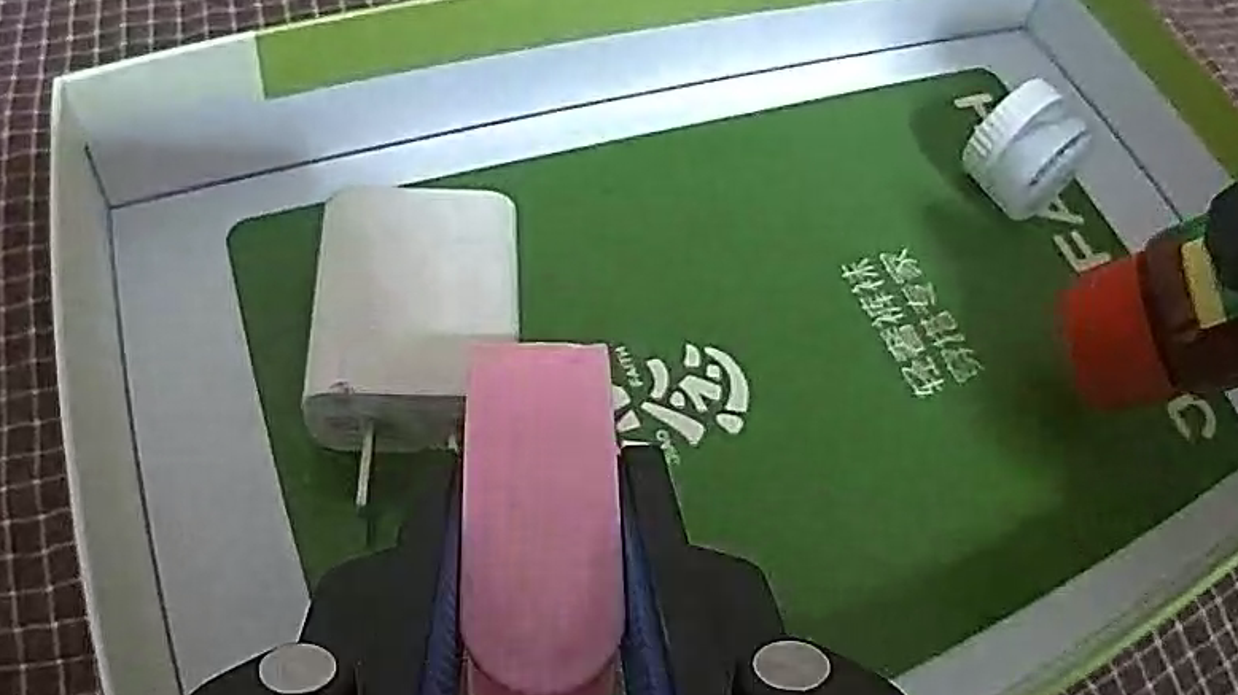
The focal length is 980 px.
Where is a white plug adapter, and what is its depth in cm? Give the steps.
Position in the image: (412, 314)
Endpoints: (408, 449), (417, 189)
Size in pixels = sqrt((417 - 408)**2 + (449 - 189)**2) = 260 px
True size ~ 4.3 cm
Depth = focal length * true size / size in pixels = 980 * 4.3 / 260 = 16.2 cm
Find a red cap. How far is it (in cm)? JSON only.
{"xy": [1117, 341], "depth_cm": 14.9}
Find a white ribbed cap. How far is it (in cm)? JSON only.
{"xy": [1025, 145], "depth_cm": 18.4}
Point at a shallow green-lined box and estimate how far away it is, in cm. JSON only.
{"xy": [533, 13], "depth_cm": 18.3}
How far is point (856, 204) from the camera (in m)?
0.196
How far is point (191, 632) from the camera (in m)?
0.130
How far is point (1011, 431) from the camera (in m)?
0.164
